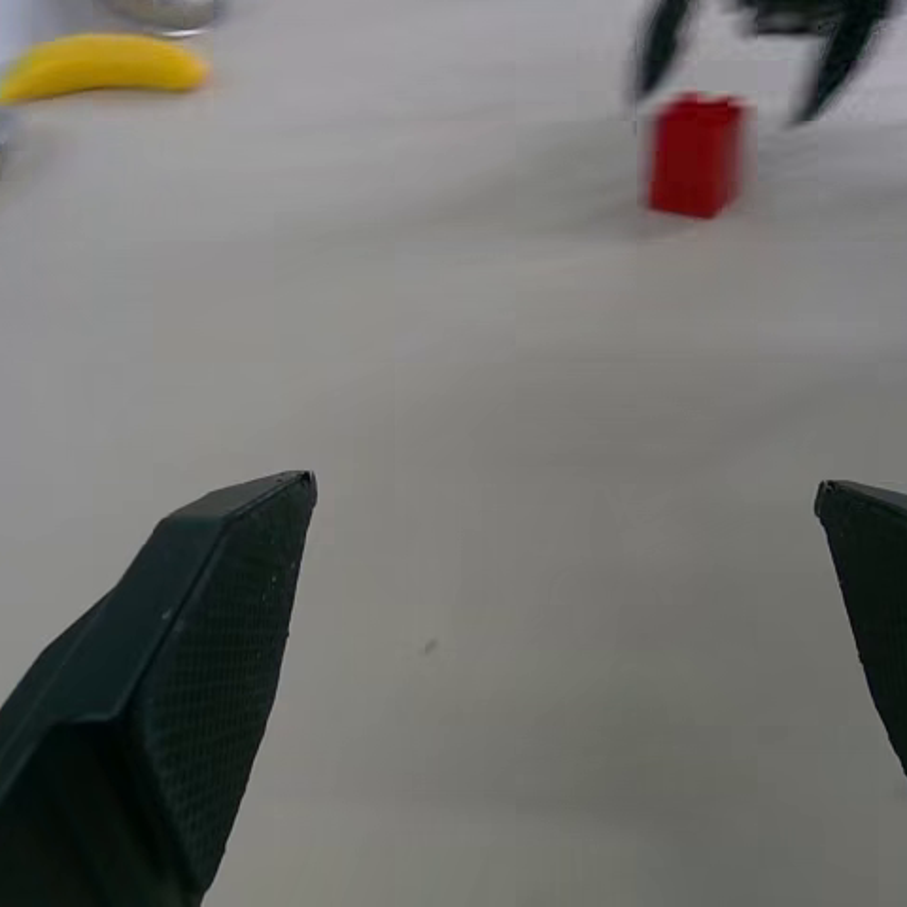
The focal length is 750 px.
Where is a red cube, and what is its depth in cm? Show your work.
Location: (698, 131)
Edge pixels: (690, 216), (702, 98)
Size in pixels = √((702 - 690)² + (216 - 98)²) = 119 px
Actual size ≈ 4.8 cm
Depth = focal length · actual size / size in pixels = 750 · 4.8 / 119 = 30.3 cm
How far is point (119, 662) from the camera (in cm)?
5.9
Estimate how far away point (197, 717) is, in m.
0.065
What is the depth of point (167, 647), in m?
0.061
